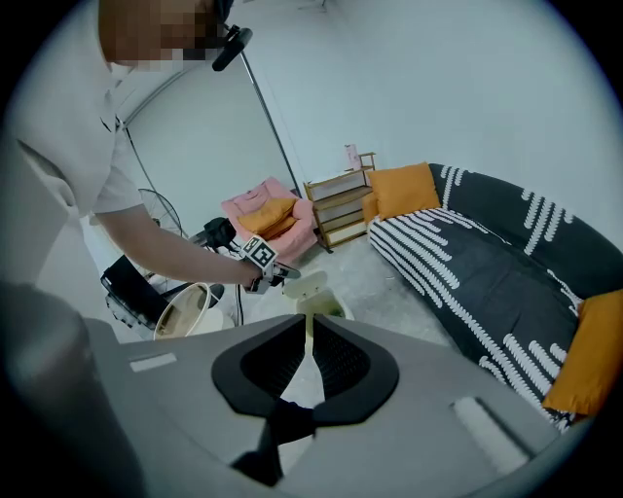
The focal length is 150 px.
> What depth does the camera see the spot at pixel [183, 279] at?
about 29.7 centimeters
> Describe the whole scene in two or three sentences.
The wide-angle view shows a pale-walled room with a black and white patterned sofa on the right, with orange cushions on it, and a pink armchair further back beside a wooden shelf. On the left, a person in a white short-sleeved shirt reaches toward an open container with a pale lid, wearing or holding a device with a black and white square marker. Black gripper fingers are visible at the bottom of the view.
> What's nearer the camera in this picture, the lid @ [306, 285] or the spot at pixel [345, 281]?
the lid @ [306, 285]
> Guess how far the bin @ [323, 307] is from the lens.
about 71.3 centimeters
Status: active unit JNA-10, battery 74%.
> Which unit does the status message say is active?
JNA-10
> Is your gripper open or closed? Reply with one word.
Closed
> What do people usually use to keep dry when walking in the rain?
An umbrella or raincoat
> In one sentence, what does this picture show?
A person in a white shirt is reaching out with a hand-held device in a room with a dark patterned sofa, a pink armchair and a small wooden shelf.
